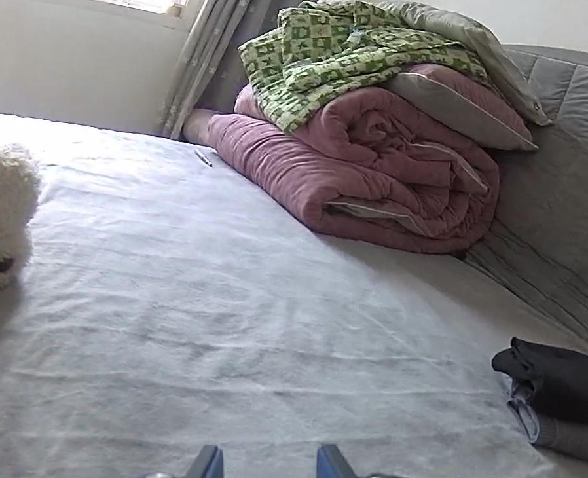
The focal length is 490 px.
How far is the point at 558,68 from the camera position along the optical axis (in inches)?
44.39

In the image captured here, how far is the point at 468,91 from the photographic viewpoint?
94.2 cm

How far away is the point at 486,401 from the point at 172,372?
331mm

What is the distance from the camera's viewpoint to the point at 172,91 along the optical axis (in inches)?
85.04

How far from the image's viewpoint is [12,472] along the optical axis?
7.88 inches

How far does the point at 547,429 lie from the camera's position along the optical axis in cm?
41.2

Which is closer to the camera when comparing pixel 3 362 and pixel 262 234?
pixel 3 362

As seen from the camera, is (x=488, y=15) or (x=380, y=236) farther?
(x=488, y=15)

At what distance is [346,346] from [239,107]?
0.96m

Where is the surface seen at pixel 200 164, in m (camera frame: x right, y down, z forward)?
(-0.224, -0.188, 1.178)

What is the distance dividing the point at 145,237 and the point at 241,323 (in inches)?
7.98

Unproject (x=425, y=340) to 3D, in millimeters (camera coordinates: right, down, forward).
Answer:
(159, 118, 566)

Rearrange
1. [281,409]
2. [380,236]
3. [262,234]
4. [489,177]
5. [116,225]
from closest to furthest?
[281,409] → [116,225] → [262,234] → [380,236] → [489,177]

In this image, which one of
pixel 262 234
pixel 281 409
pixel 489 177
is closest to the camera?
pixel 281 409

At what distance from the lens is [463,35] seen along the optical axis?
0.95m

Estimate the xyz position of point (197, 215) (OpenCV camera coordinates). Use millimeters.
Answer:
(-150, -40, 758)

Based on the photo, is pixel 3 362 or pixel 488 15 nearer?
pixel 3 362

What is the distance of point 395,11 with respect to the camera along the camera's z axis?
1110 millimetres

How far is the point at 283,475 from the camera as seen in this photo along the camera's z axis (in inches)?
10.82

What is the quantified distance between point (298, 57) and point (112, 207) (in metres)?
0.62

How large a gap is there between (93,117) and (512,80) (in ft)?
6.02

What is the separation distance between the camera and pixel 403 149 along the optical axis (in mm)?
967

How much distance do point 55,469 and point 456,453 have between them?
1.013ft
